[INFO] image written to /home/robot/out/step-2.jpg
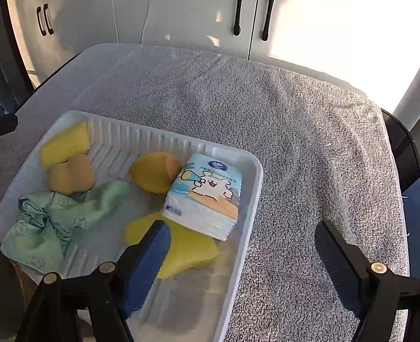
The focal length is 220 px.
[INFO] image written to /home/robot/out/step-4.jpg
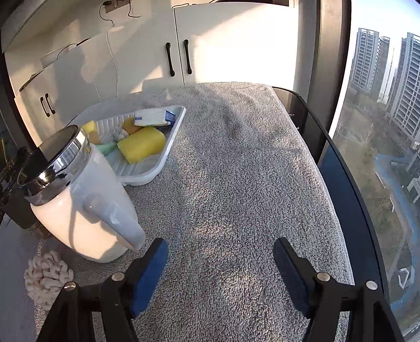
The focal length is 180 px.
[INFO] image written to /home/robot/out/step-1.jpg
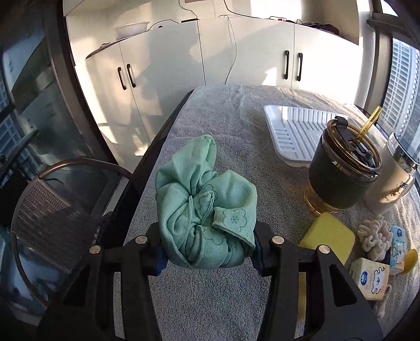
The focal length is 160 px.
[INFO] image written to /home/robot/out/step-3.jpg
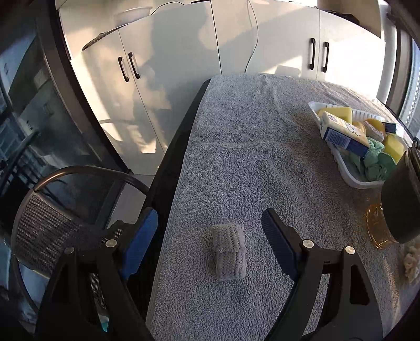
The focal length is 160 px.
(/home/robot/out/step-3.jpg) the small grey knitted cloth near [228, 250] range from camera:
4.9 in
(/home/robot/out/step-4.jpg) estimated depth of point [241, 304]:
4.7 in
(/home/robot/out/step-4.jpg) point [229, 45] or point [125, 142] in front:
Point [125, 142]
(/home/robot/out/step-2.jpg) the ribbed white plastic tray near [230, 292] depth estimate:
5.6 in
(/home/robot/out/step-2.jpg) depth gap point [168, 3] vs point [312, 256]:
8.5 in
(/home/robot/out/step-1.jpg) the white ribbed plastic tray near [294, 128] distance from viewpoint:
12.7 in
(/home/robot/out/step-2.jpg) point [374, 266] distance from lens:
2.4 in
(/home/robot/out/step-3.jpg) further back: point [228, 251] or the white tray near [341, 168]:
The white tray near [341, 168]
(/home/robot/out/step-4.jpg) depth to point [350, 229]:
6.2 in
